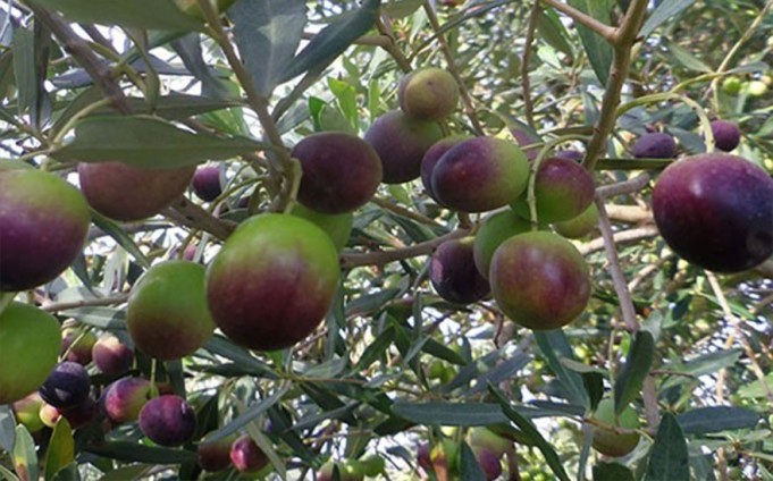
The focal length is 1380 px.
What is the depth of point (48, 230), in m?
0.23
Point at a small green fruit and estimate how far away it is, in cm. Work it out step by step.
Pixel: (169, 311)
Edge pixels: (162, 359), (177, 261)
Size in the image = sqrt((177 - 162)^2 + (359 - 261)^2) = 99 px
Real size: about 1.9 cm
Distance = focal length * real size / size in the image = 1380 * 1.9 / 99 = 26.5 cm
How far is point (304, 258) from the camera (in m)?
0.23
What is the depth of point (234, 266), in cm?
23.1
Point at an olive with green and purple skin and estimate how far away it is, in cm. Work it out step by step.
Pixel: (272, 281)
Edge pixels: (230, 338), (314, 225)
Size in the image = sqrt((314 - 230)^2 + (338 - 225)^2) = 141 px
Real size: about 2.4 cm
Distance = focal length * real size / size in the image = 1380 * 2.4 / 141 = 23.5 cm
